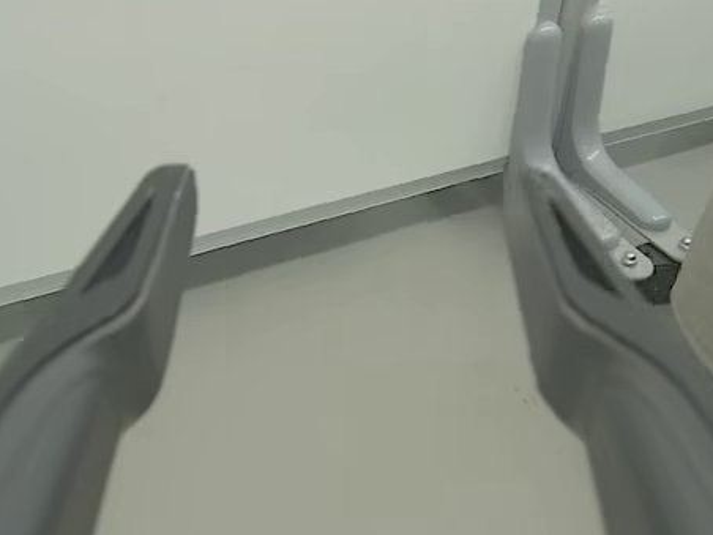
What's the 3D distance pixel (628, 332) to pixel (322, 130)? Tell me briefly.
653 mm or so.
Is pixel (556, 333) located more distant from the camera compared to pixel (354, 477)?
Nope
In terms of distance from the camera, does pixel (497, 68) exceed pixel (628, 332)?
Yep
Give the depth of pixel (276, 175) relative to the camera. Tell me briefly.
Looks like 728 mm.
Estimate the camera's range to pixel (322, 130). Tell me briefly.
That's 718 mm.
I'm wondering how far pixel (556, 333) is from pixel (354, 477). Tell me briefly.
They're about 576 mm apart.
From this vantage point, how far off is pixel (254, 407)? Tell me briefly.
It's 687 mm away.
